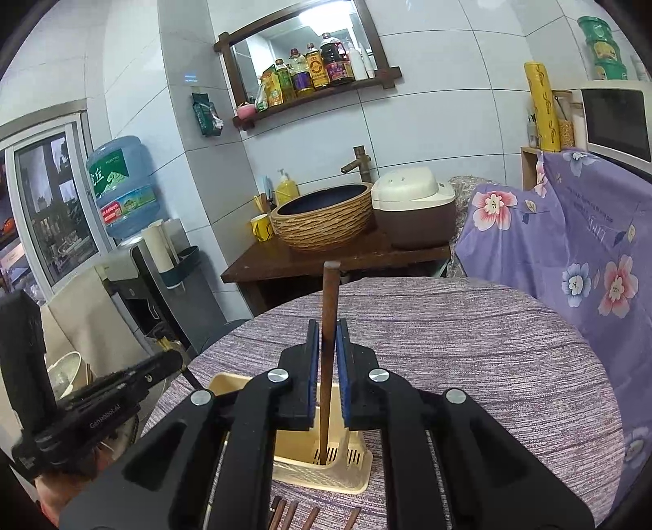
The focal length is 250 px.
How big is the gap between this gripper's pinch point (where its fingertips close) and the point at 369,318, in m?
0.351

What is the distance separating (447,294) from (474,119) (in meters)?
0.843

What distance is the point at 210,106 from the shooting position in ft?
2.612

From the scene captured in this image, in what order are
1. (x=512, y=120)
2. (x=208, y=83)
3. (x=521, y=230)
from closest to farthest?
(x=521, y=230) → (x=512, y=120) → (x=208, y=83)

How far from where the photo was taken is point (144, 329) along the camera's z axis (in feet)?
2.965

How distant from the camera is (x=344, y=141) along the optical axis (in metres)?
0.988

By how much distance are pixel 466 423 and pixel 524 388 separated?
308 mm

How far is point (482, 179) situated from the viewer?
2.708ft

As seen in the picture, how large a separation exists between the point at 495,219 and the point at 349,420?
67.2 cm

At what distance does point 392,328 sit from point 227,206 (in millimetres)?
838

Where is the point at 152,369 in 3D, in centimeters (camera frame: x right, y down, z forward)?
(-12.8, 7.8, 13.8)

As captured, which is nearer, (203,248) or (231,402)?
(231,402)

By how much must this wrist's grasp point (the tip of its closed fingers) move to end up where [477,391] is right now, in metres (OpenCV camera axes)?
(0.200, 0.135, 0.129)

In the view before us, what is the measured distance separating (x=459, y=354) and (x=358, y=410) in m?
0.334

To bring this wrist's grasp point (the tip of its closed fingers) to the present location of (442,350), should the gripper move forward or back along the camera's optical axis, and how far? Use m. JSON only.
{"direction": "forward", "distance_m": 0.214}

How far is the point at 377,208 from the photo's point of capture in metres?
0.649

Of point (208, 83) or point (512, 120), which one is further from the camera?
point (208, 83)

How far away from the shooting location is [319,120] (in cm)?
96.5

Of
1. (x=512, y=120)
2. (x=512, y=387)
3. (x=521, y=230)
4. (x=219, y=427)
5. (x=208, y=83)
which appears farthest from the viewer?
(x=208, y=83)

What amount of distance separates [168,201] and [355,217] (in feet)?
2.478

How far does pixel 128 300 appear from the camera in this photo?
2.680 ft

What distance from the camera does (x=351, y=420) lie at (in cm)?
6.5

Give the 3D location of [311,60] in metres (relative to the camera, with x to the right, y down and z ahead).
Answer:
(-0.063, -0.814, 0.761)

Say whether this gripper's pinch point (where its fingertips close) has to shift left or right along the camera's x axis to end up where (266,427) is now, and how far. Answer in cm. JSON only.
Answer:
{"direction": "left", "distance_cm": 1.8}

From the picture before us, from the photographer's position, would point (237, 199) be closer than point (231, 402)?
No

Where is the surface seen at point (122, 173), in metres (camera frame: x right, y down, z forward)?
(-0.739, -0.326, 0.638)

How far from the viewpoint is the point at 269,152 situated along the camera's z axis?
1.084 metres
